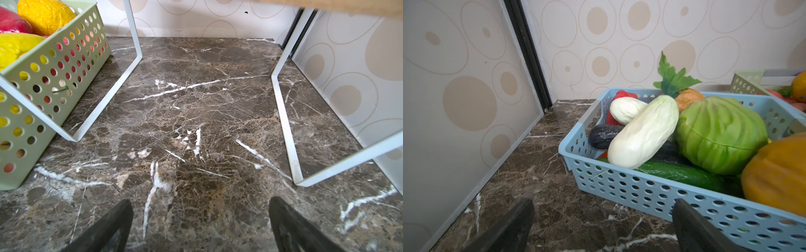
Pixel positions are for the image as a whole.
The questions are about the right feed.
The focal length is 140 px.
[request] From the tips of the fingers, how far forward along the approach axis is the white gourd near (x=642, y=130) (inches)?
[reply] I'd say 3.2 in.
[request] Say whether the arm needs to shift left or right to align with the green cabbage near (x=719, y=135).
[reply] right
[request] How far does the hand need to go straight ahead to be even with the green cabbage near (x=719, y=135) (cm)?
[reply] That'd be 6.7 cm.
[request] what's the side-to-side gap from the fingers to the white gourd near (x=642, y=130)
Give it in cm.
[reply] Roughly 4.8 cm right.
